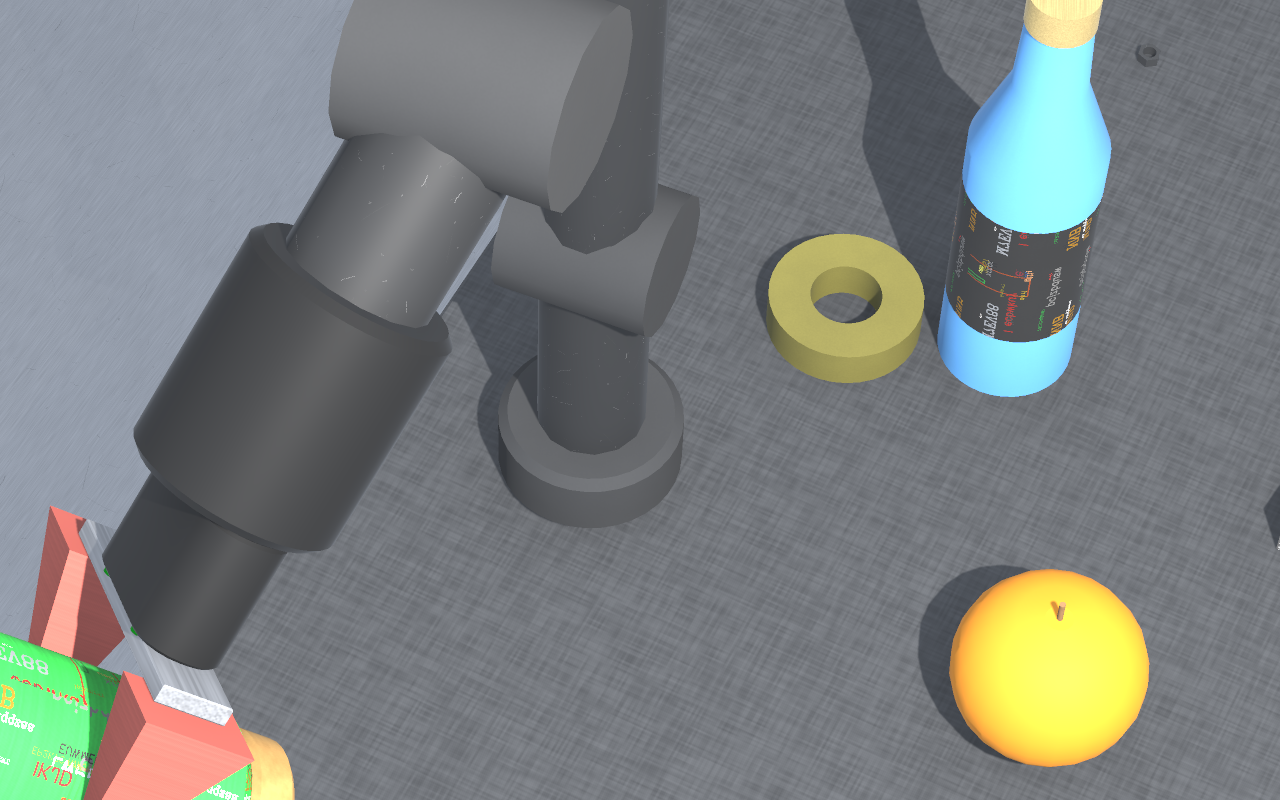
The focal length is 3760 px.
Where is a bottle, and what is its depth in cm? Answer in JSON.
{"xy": [1027, 210], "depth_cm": 155.6}
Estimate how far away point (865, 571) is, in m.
1.603
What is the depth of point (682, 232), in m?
1.504
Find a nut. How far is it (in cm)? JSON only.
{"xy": [1151, 51], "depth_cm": 178.0}
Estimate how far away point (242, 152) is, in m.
2.822
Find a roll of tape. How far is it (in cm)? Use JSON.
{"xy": [838, 341], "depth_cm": 165.2}
